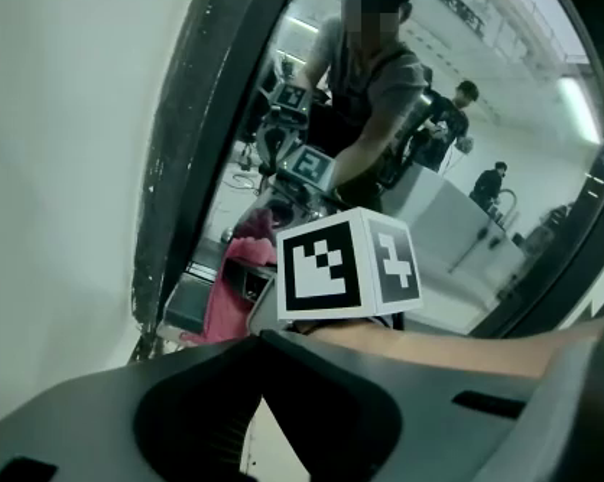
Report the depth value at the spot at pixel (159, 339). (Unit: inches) Estimated at 10 in.
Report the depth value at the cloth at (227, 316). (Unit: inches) Estimated at 10 in.
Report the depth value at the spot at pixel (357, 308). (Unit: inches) Estimated at 5 in.
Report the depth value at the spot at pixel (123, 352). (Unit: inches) Estimated at 8 in.
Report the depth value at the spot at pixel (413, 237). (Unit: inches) Estimated at 47 in.
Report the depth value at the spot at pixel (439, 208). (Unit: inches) Estimated at 43 in.
